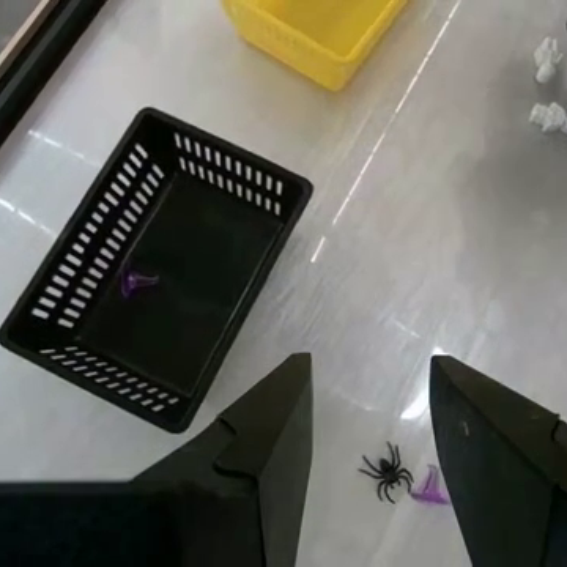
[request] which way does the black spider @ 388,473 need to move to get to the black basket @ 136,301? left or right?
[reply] left
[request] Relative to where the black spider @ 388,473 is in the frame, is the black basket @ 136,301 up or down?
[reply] up
